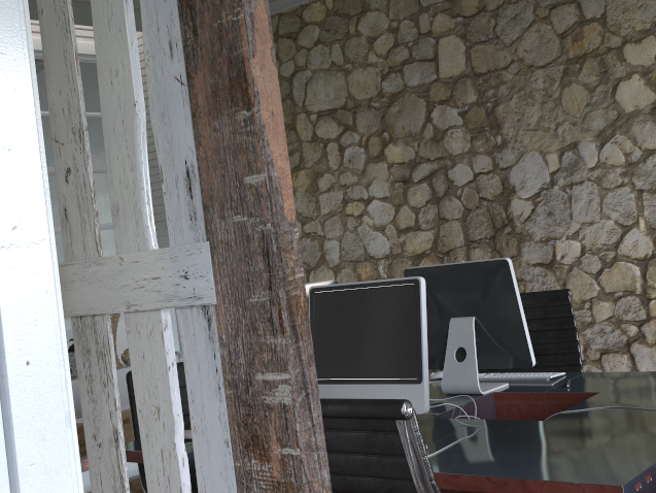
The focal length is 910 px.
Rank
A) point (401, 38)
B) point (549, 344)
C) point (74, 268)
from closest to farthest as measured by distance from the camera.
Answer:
1. point (74, 268)
2. point (549, 344)
3. point (401, 38)

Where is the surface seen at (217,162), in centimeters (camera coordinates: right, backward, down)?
(-20, -170, -16)

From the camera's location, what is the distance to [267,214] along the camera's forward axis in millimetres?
1629

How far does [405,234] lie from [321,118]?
0.89 m

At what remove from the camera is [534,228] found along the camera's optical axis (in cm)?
449

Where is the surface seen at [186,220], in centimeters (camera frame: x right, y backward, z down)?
(-27, -179, -5)

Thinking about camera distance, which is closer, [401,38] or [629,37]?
[629,37]

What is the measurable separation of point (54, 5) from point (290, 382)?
1.02 meters

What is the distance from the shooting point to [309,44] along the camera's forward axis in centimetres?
536

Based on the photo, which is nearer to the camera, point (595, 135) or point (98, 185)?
point (595, 135)

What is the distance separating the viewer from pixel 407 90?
4.92 metres

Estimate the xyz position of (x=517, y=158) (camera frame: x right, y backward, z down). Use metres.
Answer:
(0.95, -4.51, -0.44)

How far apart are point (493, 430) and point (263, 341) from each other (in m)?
1.33

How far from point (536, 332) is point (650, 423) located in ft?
4.56

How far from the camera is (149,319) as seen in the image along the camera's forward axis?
6.20 ft

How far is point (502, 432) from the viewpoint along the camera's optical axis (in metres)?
2.73

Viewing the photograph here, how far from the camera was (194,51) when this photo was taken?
1.72 m

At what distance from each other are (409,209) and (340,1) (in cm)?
128

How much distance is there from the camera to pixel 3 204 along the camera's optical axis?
5.05 ft

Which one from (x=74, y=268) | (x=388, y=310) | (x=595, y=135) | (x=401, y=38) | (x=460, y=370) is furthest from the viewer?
(x=401, y=38)

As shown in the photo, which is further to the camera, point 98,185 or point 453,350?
point 98,185

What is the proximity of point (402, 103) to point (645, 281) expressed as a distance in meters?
1.62

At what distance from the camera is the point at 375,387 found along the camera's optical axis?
9.62ft
